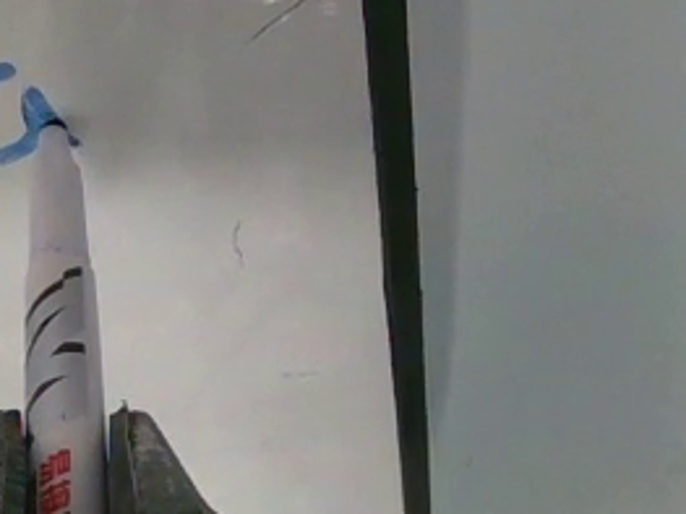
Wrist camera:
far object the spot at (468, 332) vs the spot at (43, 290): spot at (468, 332)
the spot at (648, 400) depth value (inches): 12
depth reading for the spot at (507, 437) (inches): 12
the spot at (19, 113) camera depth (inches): 6
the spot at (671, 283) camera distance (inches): 12
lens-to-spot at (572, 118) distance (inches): 12
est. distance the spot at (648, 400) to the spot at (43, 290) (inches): 8
